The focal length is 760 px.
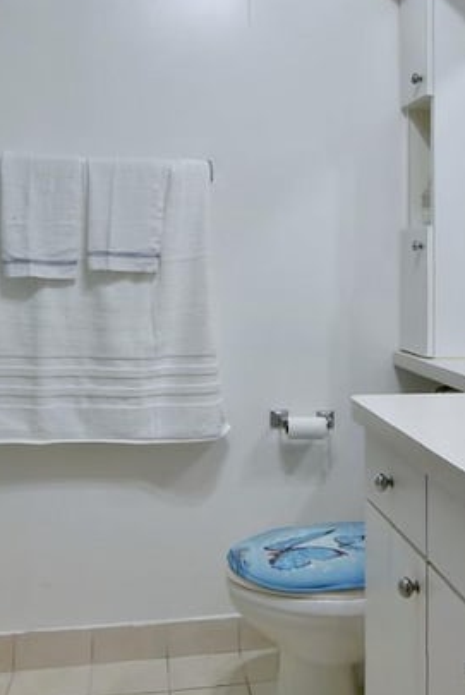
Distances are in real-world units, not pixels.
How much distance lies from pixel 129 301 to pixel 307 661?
0.99 metres

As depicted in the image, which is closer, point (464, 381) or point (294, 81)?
point (464, 381)

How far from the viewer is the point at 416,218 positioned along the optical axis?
7.28 feet

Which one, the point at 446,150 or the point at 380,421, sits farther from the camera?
the point at 446,150

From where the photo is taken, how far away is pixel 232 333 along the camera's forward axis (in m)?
2.24

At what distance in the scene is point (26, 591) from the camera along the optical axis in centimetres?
225

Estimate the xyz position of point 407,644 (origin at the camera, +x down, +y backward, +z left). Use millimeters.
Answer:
(460, -1264, -280)

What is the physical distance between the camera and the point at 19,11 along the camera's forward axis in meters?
2.06

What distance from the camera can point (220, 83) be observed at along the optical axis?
2142mm

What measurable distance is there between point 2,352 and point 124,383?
33 cm

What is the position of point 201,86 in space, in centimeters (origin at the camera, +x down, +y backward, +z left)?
(-76, -214, 9)

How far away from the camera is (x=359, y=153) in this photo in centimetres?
222

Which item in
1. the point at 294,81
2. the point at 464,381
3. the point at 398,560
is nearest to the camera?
the point at 398,560

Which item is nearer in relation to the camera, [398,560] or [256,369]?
[398,560]

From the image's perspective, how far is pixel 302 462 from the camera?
231cm

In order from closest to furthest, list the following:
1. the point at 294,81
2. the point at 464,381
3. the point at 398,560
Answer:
the point at 398,560 < the point at 464,381 < the point at 294,81

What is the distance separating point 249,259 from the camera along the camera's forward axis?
7.27ft

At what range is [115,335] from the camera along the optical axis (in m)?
2.11

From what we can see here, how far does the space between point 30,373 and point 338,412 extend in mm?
886

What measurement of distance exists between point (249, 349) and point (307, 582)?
2.39 feet

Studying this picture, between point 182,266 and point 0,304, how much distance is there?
493mm

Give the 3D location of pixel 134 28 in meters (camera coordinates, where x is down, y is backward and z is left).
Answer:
(-0.91, -2.10, 0.28)

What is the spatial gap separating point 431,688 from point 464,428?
0.38 m
